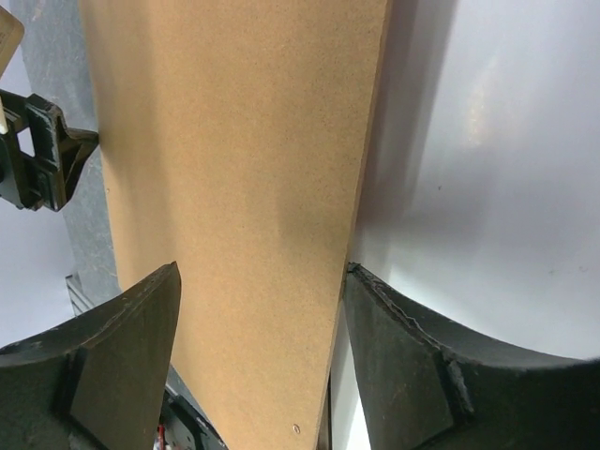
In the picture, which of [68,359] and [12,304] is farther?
[12,304]

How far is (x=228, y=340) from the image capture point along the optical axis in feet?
0.84

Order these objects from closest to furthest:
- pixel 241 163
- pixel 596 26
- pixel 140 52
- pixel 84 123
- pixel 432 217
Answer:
pixel 596 26, pixel 432 217, pixel 241 163, pixel 140 52, pixel 84 123

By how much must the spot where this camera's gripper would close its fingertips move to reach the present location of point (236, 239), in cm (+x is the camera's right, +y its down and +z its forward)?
(-2.0, -0.9, 6.9)

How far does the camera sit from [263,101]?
6.81 inches

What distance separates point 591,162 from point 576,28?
0.111ft

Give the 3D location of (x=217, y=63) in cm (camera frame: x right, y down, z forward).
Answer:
(-4.0, -7.7, 19.1)

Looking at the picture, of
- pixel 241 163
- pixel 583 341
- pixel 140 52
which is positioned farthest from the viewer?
pixel 140 52

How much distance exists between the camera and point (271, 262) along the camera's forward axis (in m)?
0.20

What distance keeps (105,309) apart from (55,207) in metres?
0.26

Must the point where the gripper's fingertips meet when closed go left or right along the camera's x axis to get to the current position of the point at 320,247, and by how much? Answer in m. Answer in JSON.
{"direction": "right", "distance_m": 0.023}

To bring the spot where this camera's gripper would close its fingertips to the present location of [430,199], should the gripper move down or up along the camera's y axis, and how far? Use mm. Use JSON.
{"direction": "up", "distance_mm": 26}

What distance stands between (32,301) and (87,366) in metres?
0.69

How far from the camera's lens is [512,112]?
121 millimetres

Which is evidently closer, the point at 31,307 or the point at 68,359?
the point at 68,359

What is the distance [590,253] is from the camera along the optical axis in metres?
0.12

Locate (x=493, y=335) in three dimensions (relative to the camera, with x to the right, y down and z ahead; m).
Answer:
(0.066, 0.038, 0.145)

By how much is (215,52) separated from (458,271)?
0.474ft

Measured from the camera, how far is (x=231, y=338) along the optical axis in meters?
0.25

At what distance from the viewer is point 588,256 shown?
11.9 centimetres

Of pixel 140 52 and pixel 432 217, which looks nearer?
pixel 432 217

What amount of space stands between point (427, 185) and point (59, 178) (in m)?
0.27

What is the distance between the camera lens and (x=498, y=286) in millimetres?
139

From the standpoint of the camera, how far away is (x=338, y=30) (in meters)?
0.14

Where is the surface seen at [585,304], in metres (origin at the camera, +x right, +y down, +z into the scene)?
(0.081, 0.023, 0.123)

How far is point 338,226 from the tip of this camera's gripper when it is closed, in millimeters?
36

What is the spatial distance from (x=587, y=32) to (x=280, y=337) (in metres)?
0.17
